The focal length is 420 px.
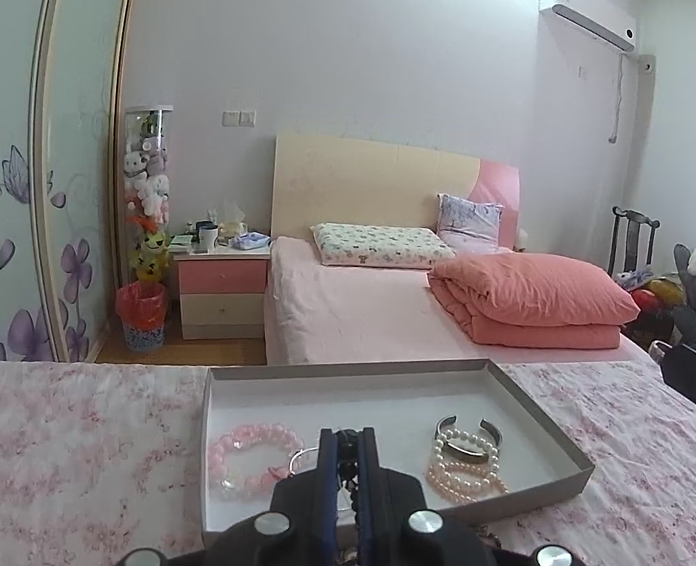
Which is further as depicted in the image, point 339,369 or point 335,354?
point 335,354

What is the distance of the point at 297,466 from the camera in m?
0.314

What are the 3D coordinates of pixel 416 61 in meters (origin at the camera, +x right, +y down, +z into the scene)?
(0.388, -1.292, 2.152)

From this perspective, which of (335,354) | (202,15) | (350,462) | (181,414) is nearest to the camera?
(350,462)

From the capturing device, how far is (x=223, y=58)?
193.0 centimetres

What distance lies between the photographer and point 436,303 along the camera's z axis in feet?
5.272

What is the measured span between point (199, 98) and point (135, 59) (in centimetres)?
45.3

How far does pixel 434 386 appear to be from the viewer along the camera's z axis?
1.512 feet

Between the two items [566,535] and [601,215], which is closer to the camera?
[566,535]

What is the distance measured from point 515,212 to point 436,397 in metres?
2.284

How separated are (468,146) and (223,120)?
4.662 feet

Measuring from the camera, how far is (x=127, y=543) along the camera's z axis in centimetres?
21.9

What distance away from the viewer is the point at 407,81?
2.184 meters

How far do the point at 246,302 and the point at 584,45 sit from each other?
2.862 meters

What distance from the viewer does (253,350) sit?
1987 millimetres

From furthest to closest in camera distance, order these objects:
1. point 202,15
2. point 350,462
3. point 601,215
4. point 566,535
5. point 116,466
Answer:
point 601,215 → point 202,15 → point 116,466 → point 566,535 → point 350,462

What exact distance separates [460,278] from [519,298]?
0.282m

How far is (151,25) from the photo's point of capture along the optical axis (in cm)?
176.3

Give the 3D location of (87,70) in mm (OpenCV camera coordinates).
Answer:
(-1140, -999, 1425)

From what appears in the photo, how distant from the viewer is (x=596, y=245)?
2.835 meters

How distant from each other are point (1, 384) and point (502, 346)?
1.327 metres

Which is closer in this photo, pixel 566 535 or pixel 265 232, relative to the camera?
pixel 566 535

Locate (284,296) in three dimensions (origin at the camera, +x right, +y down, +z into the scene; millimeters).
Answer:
(-238, 49, 1553)
